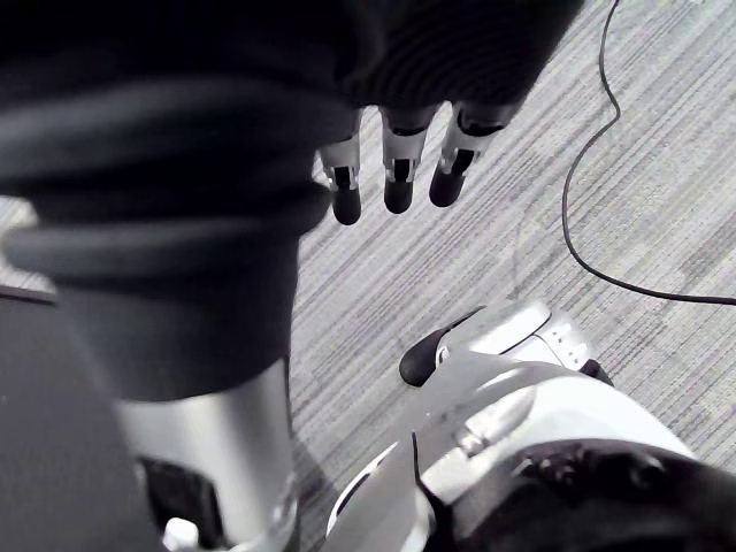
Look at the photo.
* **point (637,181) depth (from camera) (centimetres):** 57.4
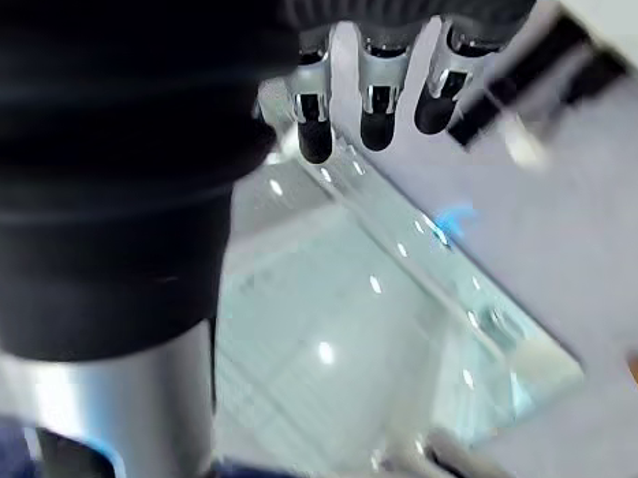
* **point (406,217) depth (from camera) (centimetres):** 65.4
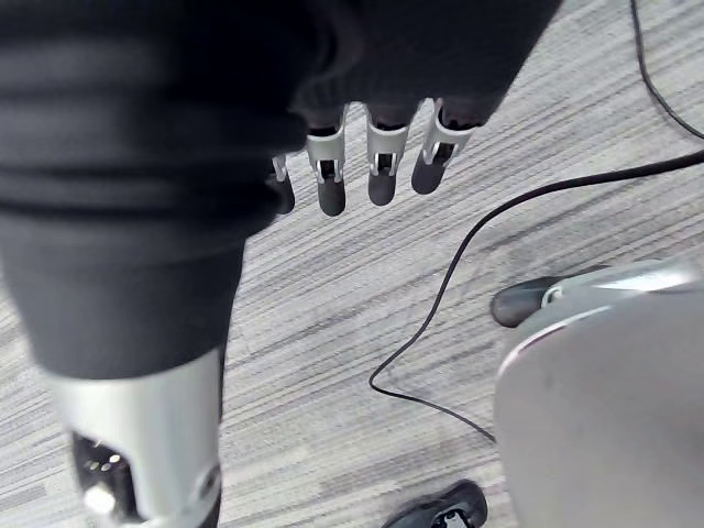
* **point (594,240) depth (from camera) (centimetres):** 49.0
